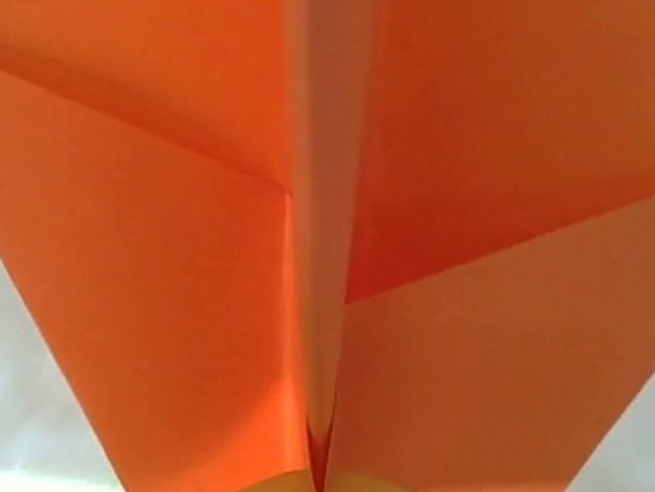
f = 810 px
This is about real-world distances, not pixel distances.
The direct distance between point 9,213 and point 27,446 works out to 8.9 centimeters.
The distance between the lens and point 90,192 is 9.9 centimeters.
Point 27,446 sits 17.3 centimeters from the camera.
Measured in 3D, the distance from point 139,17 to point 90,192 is 2.2 centimeters.
